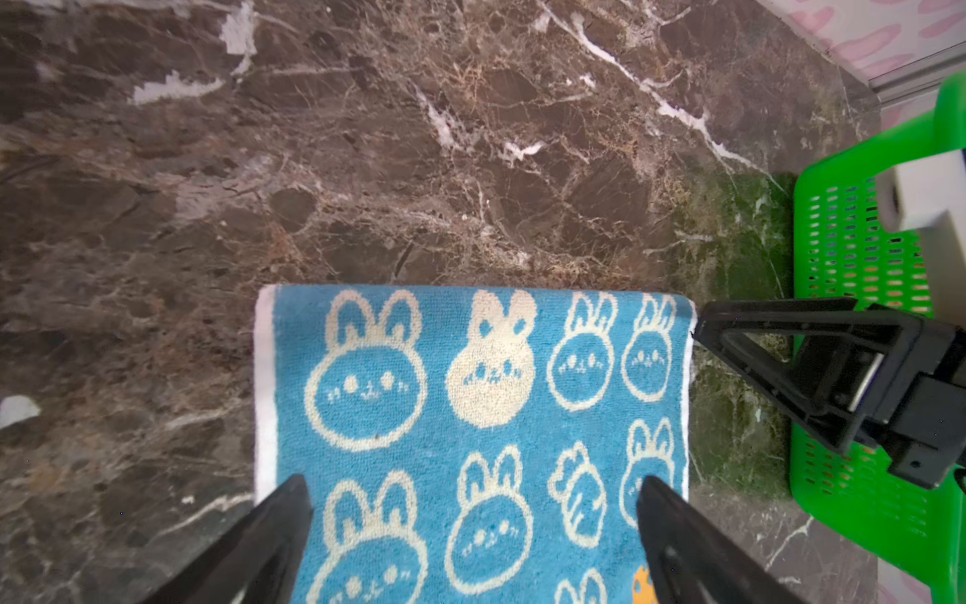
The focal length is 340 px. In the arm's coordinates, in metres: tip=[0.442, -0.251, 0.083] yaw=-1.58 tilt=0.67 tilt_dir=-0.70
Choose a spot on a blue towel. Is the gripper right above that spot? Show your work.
Blue towel: at (471, 418)
Where the gripper would land: (400, 427)
Gap right in the image ≈ 0.035 m
Gap up in the image ≈ -0.001 m
Image right, in the arm's axes = (cos(yaw), sin(yaw)) = (cos(-1.58), sin(-1.58)) = (-0.009, -1.000)
Image up, in the arm's axes = (-sin(yaw), cos(yaw)) = (1.000, -0.009)
Move = gap right * image right + gap up * image up = 0.035 * (-0.009, -1.000) + (-0.001) * (1.000, -0.009) = (-0.001, -0.035) m
Goal = tip + move = (0.442, -0.251) + (-0.001, -0.035) = (0.441, -0.286) m
Length of the move = sqrt((-0.001)^2 + (-0.035)^2) = 0.035 m
Lined up (within 0.02 m)? 0.035 >= 0.02, so no
